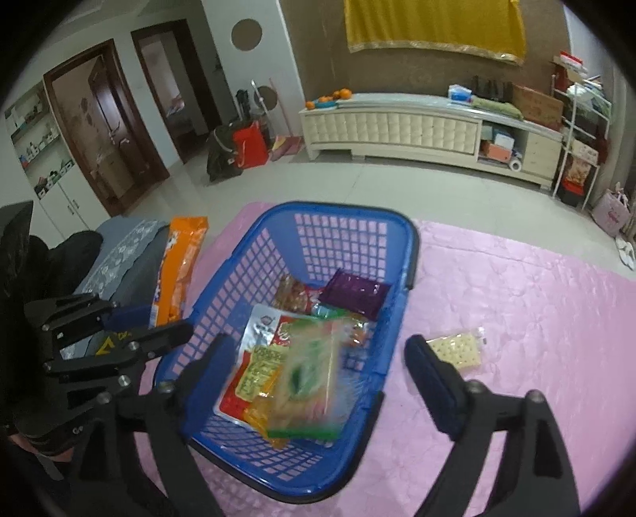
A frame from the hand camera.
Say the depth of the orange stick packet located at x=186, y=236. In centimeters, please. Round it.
15

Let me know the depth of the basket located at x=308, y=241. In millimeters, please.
304

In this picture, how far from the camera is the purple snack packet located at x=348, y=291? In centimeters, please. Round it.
28

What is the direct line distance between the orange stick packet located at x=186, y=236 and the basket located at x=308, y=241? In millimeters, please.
172

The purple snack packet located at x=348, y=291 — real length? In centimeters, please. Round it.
7

